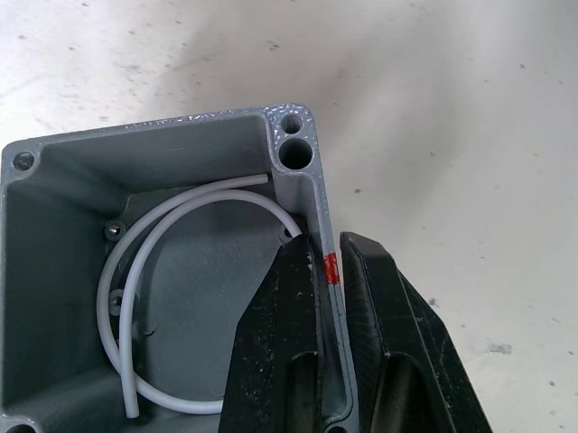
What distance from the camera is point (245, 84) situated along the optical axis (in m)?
0.14

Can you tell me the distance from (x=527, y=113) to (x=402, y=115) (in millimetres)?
43

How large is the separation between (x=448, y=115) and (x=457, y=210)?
0.114ft

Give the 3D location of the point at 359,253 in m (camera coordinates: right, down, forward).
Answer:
(0.016, 0.009, 0.083)

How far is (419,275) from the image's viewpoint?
114 mm

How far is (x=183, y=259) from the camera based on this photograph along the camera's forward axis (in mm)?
108

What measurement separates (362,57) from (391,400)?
0.12 metres

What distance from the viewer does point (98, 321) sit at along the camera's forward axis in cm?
9.7

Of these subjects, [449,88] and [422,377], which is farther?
[449,88]

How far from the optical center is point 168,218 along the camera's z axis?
105 mm

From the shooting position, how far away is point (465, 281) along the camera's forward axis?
0.11 meters

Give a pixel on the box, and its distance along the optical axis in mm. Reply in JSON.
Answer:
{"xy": [194, 302], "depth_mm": 106}

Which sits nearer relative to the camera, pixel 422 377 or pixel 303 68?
pixel 422 377

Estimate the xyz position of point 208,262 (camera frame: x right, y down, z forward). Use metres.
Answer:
(-0.025, 0.015, 0.108)

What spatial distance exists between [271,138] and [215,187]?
37 mm

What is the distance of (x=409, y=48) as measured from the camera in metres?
0.13

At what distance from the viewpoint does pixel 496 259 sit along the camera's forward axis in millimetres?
113

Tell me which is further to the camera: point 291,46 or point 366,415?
point 291,46
